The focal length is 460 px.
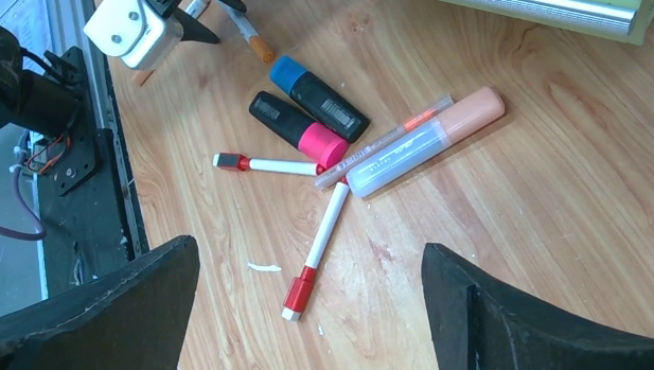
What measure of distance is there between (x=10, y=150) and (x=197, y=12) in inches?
13.22

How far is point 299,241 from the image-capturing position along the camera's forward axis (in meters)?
0.35

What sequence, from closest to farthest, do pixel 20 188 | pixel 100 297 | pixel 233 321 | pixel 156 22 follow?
pixel 100 297 < pixel 156 22 < pixel 233 321 < pixel 20 188

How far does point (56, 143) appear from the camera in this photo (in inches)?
21.05

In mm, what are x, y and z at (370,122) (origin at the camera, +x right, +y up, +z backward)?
(34, 48, -354)

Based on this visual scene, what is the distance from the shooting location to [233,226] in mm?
390

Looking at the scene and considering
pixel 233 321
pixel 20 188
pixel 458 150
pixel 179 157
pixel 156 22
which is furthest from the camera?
pixel 20 188

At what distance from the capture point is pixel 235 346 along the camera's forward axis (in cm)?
35.6

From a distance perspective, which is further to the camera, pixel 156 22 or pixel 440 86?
pixel 440 86

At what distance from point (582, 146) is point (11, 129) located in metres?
0.68

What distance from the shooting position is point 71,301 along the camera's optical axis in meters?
0.09

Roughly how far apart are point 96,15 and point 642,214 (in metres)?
0.35

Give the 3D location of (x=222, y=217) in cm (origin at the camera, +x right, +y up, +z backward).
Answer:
(-9.2, -2.9, -39.8)

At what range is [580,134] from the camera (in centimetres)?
28.1

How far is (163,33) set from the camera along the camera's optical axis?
0.961 feet

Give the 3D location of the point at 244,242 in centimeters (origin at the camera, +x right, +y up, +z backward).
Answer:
(-6.9, -4.8, -37.9)

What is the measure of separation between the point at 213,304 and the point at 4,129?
461 millimetres

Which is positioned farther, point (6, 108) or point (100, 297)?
point (6, 108)

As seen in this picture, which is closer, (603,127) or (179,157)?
(603,127)

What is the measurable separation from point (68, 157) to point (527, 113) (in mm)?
483

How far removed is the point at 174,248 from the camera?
0.426 feet

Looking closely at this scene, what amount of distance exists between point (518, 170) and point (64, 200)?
47.5cm

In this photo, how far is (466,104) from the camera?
0.993ft
